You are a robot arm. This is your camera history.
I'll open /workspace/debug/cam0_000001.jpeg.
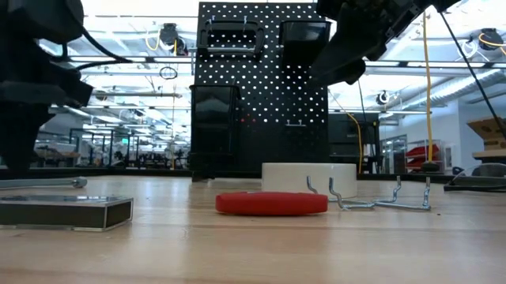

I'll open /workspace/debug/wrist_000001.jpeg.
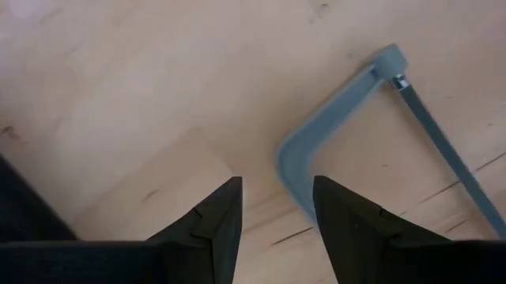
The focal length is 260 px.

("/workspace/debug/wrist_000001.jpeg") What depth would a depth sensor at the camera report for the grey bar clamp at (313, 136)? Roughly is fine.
13 centimeters
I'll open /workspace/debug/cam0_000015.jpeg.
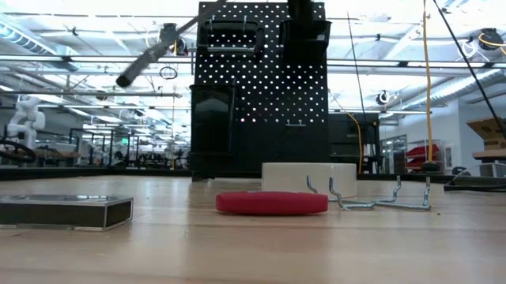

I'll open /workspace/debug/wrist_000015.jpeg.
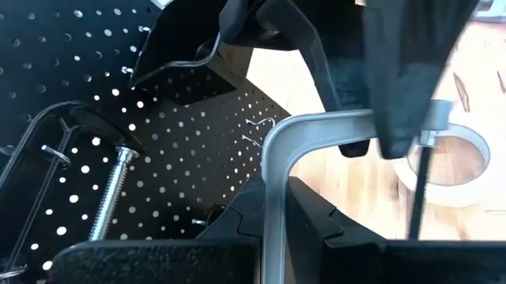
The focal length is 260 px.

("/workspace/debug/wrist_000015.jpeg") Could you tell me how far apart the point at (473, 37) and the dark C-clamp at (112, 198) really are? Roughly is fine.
51 centimeters
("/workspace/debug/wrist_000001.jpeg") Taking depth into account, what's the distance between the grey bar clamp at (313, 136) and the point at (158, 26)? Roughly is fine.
9 centimeters
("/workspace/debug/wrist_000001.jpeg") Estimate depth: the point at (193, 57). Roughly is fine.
12 centimeters
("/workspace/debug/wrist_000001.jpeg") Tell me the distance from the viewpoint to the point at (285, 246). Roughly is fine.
14 centimeters
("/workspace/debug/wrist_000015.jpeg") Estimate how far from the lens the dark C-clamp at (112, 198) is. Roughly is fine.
21 centimeters
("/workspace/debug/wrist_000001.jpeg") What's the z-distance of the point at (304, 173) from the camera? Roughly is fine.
13 centimeters
